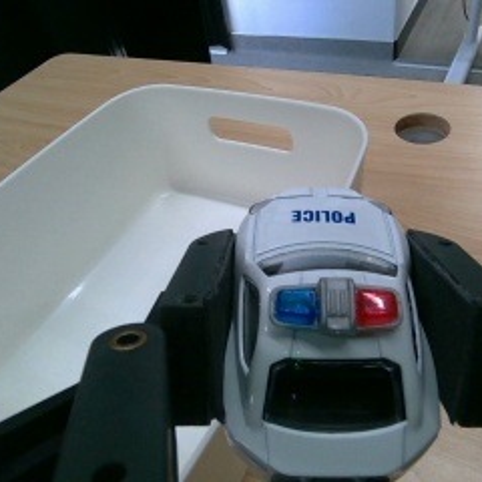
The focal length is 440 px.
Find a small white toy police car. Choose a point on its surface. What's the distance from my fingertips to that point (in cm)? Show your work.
Where the fingertips would meet: pixel (316, 265), depth ≈ 11.2 cm
Small white toy police car: pixel (332, 398), depth ≈ 7.5 cm
Ahead = object depth - fingertip depth = 7.5 - 11.2 = -3.7 cm
Right of the fingertips ≈ 0.0 cm
Down from the fingertips ≈ 2.1 cm
Total distance = √(ahead² + right² + down²) = √((-3.7)² + 0.0² + 2.1²) = 4.3 cm
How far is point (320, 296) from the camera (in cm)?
7.6
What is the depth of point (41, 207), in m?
0.29
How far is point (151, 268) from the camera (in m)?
0.33
